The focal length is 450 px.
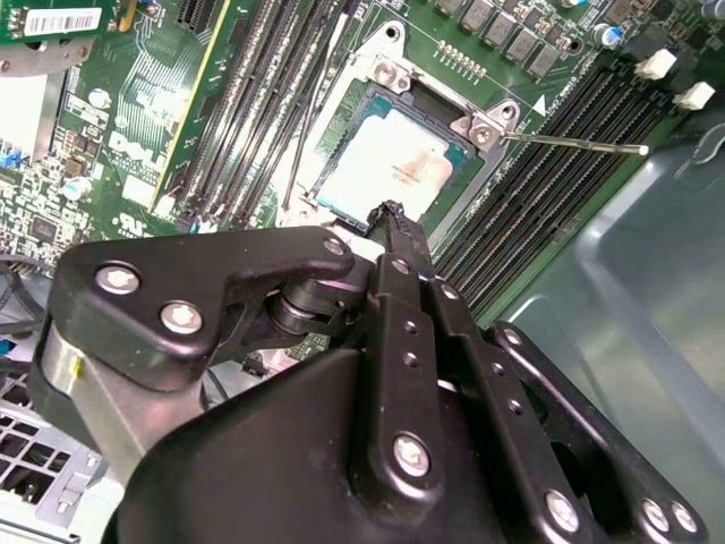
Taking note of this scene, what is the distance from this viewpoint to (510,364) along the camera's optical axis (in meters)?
0.102

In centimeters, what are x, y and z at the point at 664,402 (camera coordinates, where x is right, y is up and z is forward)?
(9.4, -4.2, 13.8)

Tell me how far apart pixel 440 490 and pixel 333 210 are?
15.4cm

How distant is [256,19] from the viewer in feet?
0.555

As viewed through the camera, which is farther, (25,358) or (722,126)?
(25,358)

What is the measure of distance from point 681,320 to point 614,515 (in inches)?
3.60

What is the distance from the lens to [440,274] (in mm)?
222

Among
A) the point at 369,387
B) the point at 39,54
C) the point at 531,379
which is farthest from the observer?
the point at 39,54

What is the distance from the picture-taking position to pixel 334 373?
3.30 inches

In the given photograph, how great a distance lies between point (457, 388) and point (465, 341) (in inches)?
0.45

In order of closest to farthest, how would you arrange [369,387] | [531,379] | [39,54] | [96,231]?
1. [369,387]
2. [531,379]
3. [39,54]
4. [96,231]

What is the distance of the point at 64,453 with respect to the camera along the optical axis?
237 mm

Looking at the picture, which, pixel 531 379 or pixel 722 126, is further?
pixel 722 126

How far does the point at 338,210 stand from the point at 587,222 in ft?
0.381

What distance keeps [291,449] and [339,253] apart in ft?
0.196

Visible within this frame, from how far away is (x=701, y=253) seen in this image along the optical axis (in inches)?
6.00

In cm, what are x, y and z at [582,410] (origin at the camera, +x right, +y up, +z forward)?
(5.2, -3.4, 10.5)

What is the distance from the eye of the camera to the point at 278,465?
0.062 meters

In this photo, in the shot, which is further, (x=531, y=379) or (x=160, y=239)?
(x=531, y=379)

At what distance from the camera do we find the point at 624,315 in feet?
0.550

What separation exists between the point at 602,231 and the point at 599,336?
0.177 ft

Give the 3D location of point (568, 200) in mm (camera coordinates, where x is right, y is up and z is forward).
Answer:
(93, 31, 202)

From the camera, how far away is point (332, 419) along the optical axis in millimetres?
74
